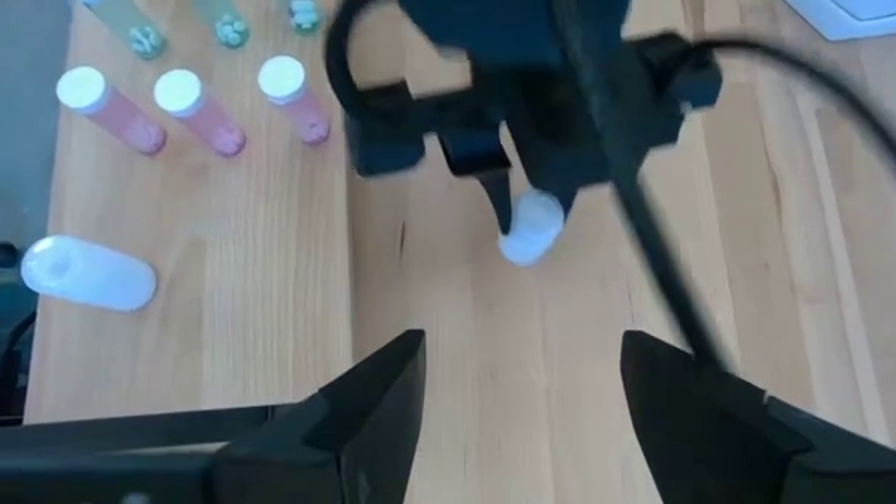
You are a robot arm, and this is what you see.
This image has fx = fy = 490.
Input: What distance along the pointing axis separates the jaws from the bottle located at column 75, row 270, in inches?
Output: 5.4 inches or so.
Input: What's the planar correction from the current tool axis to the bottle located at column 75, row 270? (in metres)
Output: You'd move 0.219 metres to the left and 0.034 metres down.
